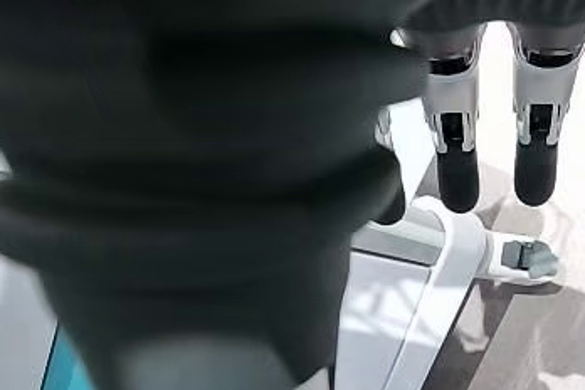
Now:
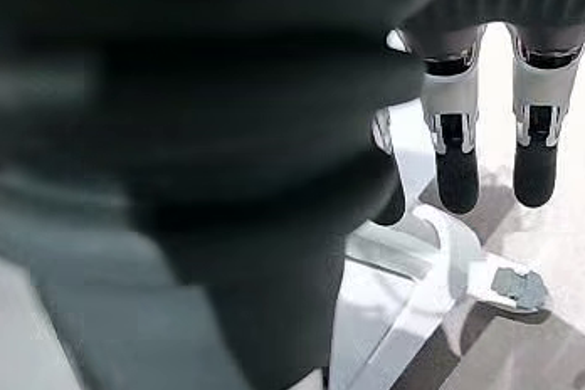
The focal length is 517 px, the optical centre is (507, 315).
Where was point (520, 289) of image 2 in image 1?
[529, 260]
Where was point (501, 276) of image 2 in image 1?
[509, 250]
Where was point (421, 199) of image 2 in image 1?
[421, 190]
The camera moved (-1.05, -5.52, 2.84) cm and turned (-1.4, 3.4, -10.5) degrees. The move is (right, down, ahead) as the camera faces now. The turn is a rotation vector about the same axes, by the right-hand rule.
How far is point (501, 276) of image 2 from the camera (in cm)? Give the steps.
Match in image 1: (509, 250)
Lens distortion: small
With the camera's turn undone = (509, 250) rotated by (1.4, -3.4, 10.5) degrees = (491, 236)
Disparity in y = 236 − 276 = -40 px
Pixels from centre = 236 − 315 = -79 px
Depth = (focal length × move down − pixels from centre × move ahead) / disparity = (517 × (-5.52) − (-79) × 2.84) / (-40) = (-2853.84 − (-224.36)) / (-40) = -2629.48 / (-40) = 65.7 cm
